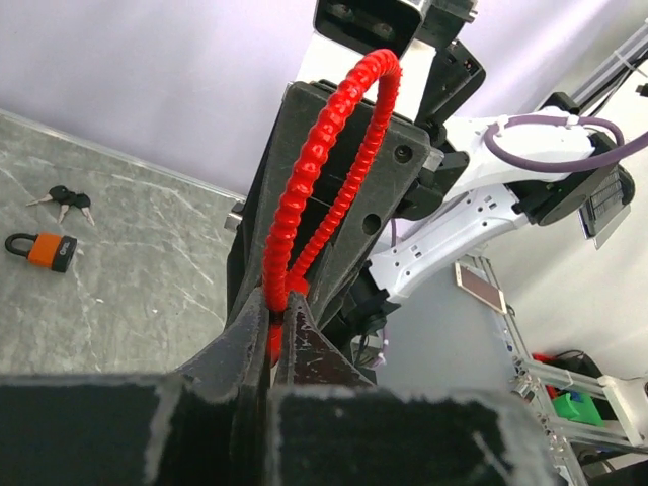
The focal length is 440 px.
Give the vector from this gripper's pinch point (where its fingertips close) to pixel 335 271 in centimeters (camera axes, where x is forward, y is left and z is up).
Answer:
(3.8, -1.9, 0.6)

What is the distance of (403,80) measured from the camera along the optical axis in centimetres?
20.1

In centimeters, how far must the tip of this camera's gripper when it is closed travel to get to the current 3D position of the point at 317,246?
2.5

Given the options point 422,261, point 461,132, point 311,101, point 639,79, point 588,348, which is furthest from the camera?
point 588,348

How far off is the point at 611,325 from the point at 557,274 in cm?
55.9

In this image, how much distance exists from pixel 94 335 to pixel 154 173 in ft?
1.00

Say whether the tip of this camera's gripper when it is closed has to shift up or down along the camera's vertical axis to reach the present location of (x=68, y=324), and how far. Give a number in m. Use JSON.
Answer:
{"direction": "down", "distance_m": 0.074}

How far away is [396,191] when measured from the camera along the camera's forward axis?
0.620 feet

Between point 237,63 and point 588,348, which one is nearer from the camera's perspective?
point 237,63

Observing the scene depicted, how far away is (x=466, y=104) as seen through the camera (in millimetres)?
743

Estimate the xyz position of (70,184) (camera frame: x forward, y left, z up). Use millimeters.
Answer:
(596, 358, 82)

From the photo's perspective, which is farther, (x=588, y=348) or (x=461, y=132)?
(x=588, y=348)

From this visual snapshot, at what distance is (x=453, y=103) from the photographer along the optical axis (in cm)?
28.5

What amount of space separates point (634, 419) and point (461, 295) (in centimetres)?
44.1

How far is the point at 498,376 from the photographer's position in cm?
86.7

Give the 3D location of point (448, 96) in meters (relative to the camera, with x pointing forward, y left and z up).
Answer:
(0.274, -0.076, 0.090)

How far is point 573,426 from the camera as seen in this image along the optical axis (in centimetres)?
86.6

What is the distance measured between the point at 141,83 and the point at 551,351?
2134 mm

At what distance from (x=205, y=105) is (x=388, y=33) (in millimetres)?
566

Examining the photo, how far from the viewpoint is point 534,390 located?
34.37 inches

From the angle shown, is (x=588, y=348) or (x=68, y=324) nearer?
(x=68, y=324)

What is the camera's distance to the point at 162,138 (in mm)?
720

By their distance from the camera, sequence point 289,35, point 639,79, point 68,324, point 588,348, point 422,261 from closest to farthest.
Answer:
point 68,324 → point 422,261 → point 289,35 → point 639,79 → point 588,348

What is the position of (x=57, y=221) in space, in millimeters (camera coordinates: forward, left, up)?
(550, 349, 29)

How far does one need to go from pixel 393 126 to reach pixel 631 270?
1830mm

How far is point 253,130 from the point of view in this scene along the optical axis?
0.73 metres

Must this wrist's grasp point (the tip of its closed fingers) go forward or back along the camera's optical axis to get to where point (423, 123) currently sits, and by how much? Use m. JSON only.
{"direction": "forward", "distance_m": 0.133}
